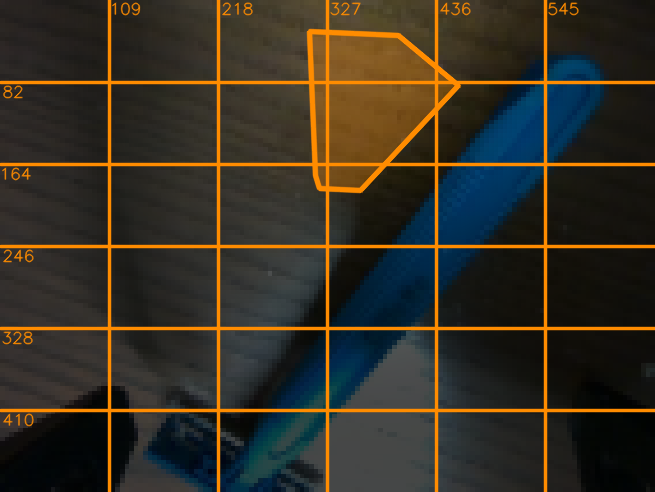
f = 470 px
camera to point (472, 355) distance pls about 93 millimeters
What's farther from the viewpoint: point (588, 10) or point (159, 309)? point (159, 309)
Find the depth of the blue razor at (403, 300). about 79 millimeters
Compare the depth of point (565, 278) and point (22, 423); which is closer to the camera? point (565, 278)
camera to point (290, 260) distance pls about 91 millimeters
